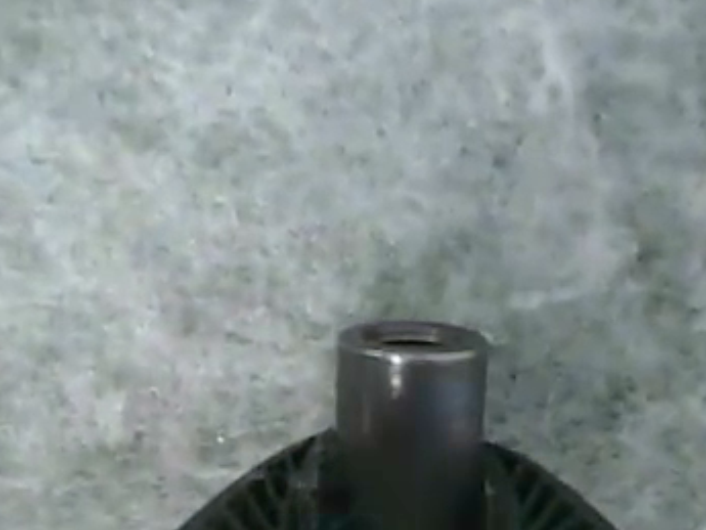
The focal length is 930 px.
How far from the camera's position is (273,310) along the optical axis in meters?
0.136

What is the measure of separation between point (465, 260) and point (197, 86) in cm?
4.5

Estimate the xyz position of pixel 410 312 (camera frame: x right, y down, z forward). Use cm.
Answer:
(0.8, 0.7, 13.5)

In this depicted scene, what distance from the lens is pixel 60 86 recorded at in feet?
0.444

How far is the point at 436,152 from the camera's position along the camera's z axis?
0.439 feet

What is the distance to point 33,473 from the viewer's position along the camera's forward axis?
0.456ft

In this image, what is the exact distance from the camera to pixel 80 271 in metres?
0.137

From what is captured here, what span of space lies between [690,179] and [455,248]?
3.6 cm

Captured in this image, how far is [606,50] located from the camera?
132 mm

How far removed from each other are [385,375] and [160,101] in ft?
0.172

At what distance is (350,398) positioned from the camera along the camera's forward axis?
0.385 feet

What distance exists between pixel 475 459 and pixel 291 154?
0.166 feet

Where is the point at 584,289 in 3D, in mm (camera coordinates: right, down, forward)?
(34, 4, 134)

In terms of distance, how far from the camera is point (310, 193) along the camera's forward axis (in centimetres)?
13.5

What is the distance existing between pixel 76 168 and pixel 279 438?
0.048 m

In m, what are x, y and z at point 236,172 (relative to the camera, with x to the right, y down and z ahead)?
(-0.016, -0.013, 0.135)

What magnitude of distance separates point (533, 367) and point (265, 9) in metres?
0.064

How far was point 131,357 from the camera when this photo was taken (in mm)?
137
